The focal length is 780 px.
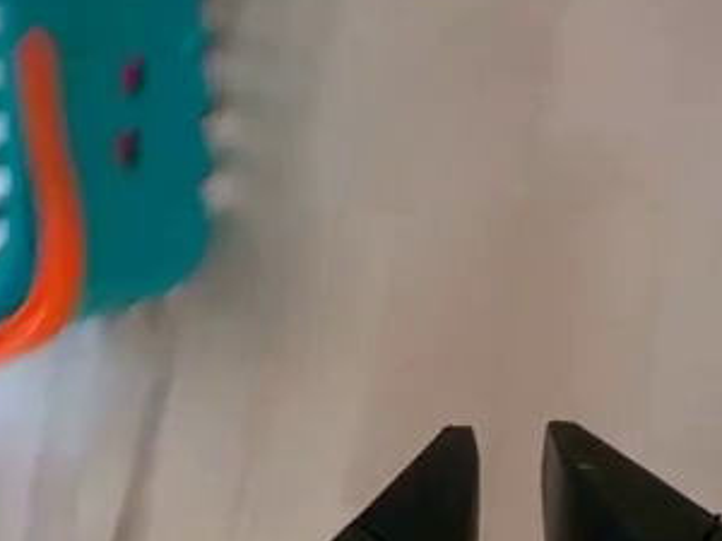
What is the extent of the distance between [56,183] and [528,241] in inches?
5.56

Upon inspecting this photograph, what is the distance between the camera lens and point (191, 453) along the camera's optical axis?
12.47 inches

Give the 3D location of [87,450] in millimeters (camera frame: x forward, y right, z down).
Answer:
(353, -121, 81)

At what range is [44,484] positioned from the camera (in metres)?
0.367

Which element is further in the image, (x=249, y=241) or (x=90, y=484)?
(x=90, y=484)

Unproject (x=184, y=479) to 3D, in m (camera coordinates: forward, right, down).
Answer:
(0.317, -0.071, 0.085)

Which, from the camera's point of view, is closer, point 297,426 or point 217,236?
point 297,426

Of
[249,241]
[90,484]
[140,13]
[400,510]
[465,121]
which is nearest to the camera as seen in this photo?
[400,510]

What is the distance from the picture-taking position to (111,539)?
0.337 metres

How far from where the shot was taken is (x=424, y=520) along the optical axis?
7.4cm

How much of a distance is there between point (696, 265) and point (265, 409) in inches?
6.47

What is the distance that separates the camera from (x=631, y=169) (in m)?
0.229

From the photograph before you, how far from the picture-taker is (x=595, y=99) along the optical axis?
0.783 ft

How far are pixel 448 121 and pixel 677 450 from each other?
0.130 m

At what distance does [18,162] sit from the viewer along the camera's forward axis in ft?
0.758

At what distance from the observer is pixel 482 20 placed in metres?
0.265

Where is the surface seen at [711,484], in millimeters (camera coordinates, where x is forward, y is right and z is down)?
(204, 97, 59)

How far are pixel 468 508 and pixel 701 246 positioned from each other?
163 millimetres

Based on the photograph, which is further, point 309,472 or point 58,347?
point 58,347

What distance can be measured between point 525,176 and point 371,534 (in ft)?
0.632

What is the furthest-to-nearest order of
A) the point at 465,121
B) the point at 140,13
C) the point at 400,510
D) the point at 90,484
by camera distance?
1. the point at 90,484
2. the point at 140,13
3. the point at 465,121
4. the point at 400,510

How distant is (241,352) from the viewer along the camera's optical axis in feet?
1.008

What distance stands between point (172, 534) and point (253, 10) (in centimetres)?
21.5
